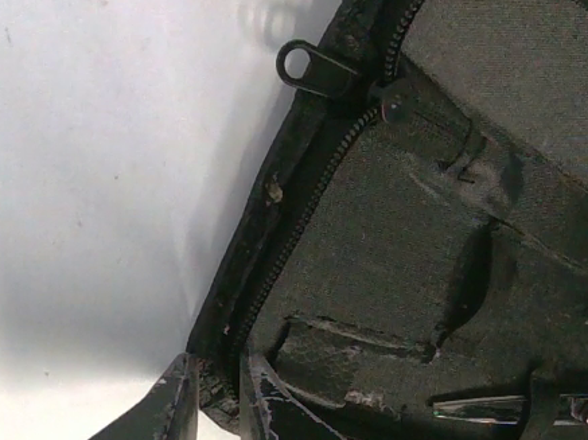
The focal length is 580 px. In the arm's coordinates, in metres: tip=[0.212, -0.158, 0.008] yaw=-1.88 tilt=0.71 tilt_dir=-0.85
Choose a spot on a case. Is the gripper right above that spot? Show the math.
Case: pixel (458, 213)
Spot straight below the gripper: (216, 367)
Gap right in the image ≈ 0.073 m
Gap up in the image ≈ 0.036 m
Image right, in the arm's axes = (cos(yaw), sin(yaw)) = (cos(-1.88), sin(-1.88)) = (-0.304, -0.953)
Image up, in the arm's axes = (-sin(yaw), cos(yaw)) = (0.953, -0.304)
Move = gap right × image right + gap up × image up = 0.073 × (-0.304, -0.953) + 0.036 × (0.953, -0.304) = (0.012, -0.081) m
Target = tip + move = (0.212, -0.158) + (0.012, -0.081) = (0.224, -0.239) m
Length of the move = √(0.012² + (-0.081)²) = 0.082 m
Lined up (within 0.02 m)? 0.082 ≥ 0.02, so no
